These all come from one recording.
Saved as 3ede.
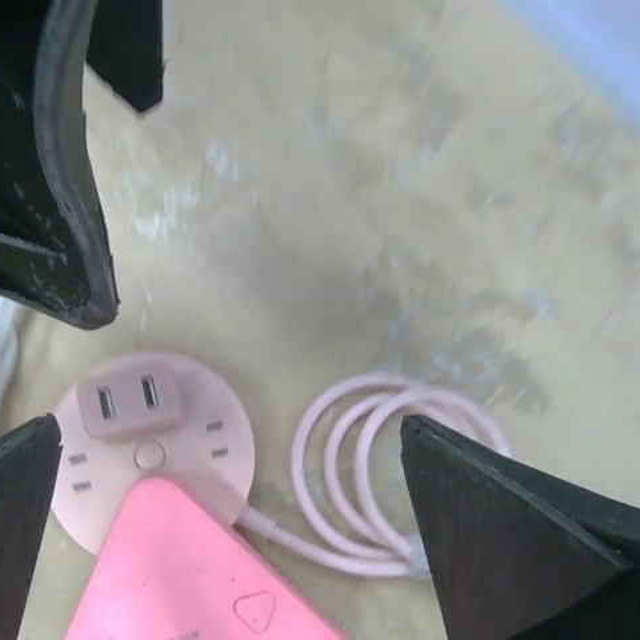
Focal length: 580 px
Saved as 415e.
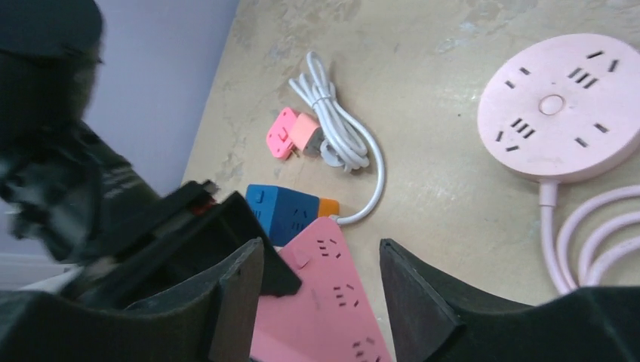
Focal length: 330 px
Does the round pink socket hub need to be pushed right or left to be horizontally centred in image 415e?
left
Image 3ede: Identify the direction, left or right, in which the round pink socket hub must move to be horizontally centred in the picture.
right
